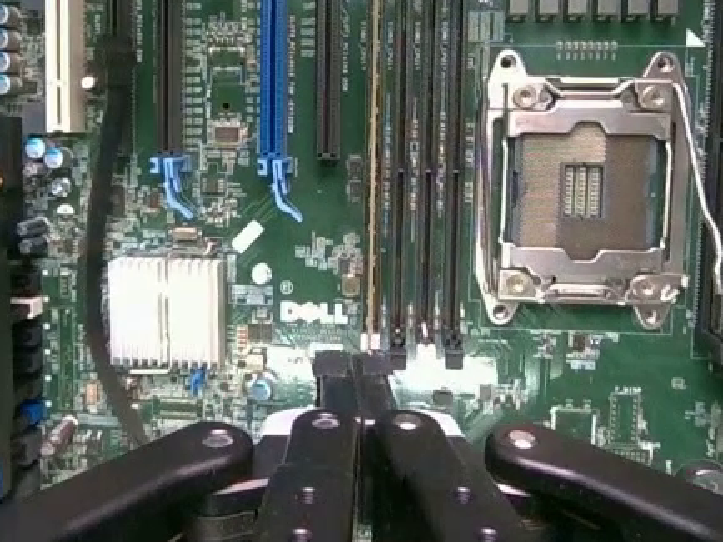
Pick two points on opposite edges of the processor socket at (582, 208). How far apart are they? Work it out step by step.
True size: about 8.3 cm
Opposite edges: (581, 303), (584, 78)
Apparent size = sqrt((584 - 581)^2 + (303 - 78)^2) = 225 px
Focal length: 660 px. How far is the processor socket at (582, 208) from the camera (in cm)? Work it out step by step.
Depth = focal length * true size / apparent size = 660 * 8.3 / 225 = 24.3 cm
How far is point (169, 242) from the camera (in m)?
0.263
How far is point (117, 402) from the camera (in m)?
0.268
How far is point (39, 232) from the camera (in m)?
0.265
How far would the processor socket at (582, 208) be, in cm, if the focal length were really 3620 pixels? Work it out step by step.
Depth = focal length * true size / apparent size = 3620 * 8.3 / 225 = 133.5 cm
